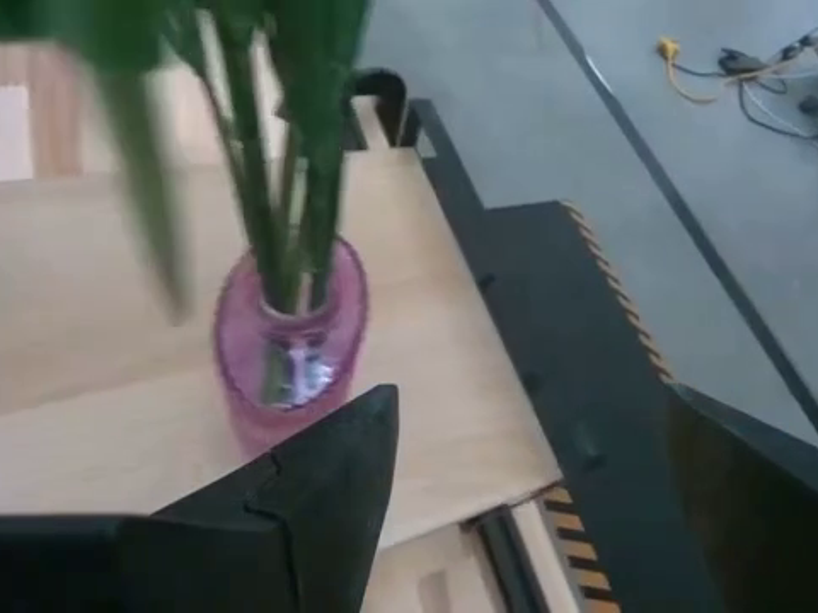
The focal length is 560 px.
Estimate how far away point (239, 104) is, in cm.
11.6
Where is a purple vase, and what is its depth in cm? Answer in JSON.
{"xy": [314, 339], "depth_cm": 16.1}
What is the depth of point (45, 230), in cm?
22.8
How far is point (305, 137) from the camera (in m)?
0.126
